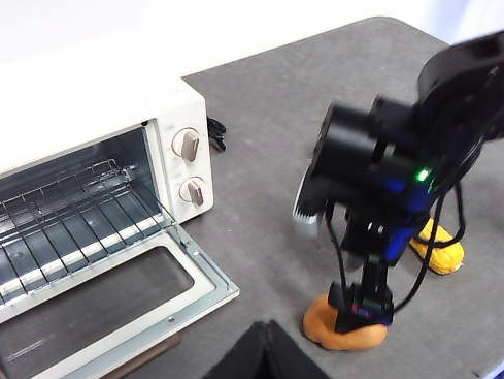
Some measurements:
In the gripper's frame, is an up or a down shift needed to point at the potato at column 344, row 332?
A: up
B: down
B

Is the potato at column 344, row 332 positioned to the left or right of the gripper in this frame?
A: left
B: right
B

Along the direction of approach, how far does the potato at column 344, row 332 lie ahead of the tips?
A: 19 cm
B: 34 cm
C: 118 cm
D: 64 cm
B

